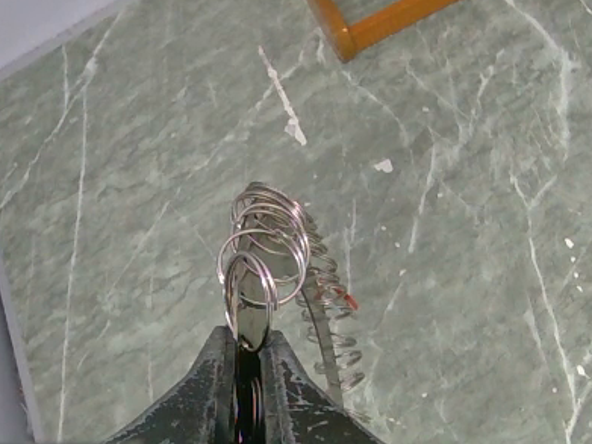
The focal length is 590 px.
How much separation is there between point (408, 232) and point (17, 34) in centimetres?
42.7

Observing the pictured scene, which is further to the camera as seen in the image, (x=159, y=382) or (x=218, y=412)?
(x=159, y=382)

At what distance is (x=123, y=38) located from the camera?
1.820 ft

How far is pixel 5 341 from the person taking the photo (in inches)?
19.49

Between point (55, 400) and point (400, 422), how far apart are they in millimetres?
265

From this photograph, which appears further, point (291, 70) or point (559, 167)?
point (291, 70)

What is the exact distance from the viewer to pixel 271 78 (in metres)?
0.50

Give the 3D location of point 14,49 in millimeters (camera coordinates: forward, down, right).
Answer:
(585, -172, -281)

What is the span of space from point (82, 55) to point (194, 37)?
4.52 inches

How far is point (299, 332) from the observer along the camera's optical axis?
0.42m

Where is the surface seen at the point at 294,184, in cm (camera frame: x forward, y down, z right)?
(46.1, -2.8, -0.2)

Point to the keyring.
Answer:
(262, 253)

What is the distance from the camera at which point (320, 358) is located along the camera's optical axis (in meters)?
0.41

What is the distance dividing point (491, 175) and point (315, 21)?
0.646ft

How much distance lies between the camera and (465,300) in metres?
0.40

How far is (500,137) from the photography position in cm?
43.7

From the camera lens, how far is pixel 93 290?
471mm
